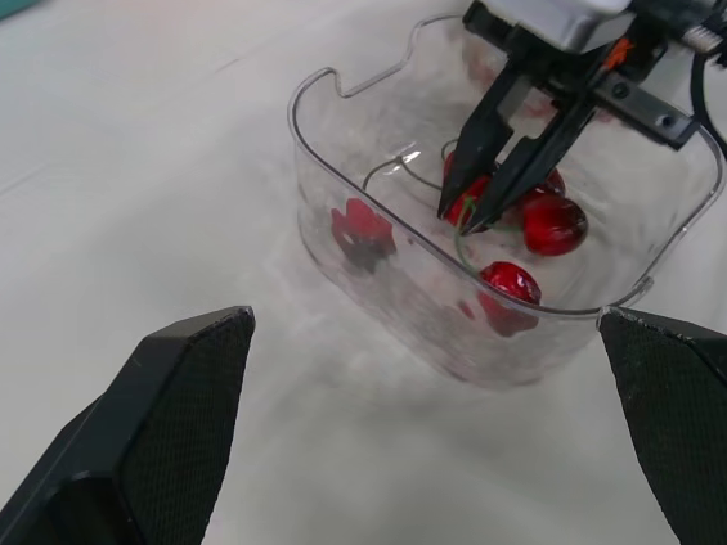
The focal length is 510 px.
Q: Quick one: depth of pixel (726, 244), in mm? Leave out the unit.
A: 279
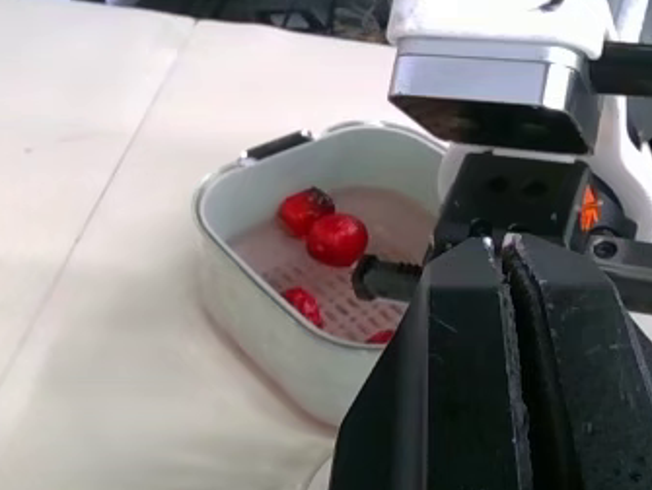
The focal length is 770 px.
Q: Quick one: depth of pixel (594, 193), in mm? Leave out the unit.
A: 197
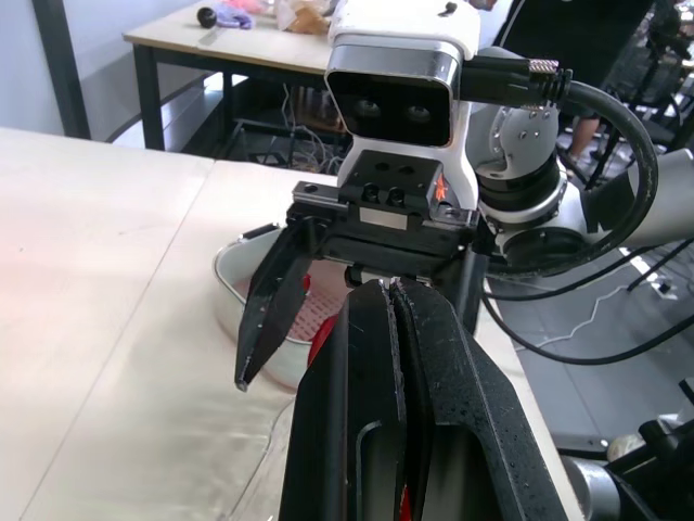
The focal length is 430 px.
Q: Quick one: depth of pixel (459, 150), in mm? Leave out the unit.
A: 164
